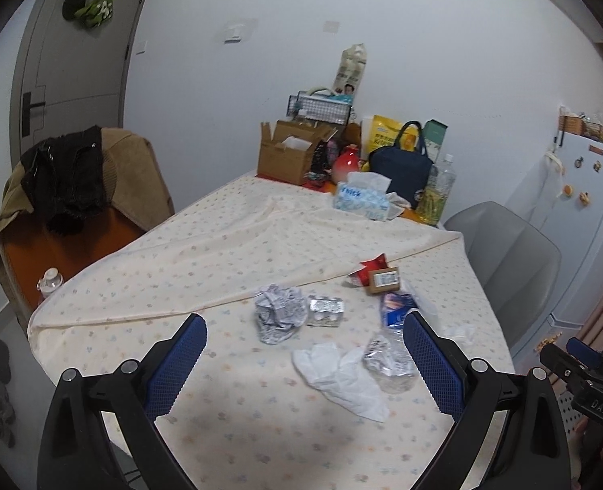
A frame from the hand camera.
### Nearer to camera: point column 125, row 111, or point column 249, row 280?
point column 249, row 280

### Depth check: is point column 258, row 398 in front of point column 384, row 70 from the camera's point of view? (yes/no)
Yes.

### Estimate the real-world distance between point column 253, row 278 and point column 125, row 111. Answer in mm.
1733

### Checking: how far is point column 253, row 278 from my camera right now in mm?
342

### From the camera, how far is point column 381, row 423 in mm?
193

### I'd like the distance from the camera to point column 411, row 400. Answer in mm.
218

